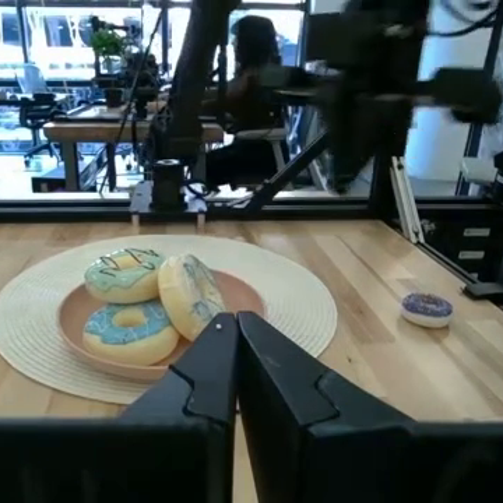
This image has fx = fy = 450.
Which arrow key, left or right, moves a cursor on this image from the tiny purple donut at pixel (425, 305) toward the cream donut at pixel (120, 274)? left
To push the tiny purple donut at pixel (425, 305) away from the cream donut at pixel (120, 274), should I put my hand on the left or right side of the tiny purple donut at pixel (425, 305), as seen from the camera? left
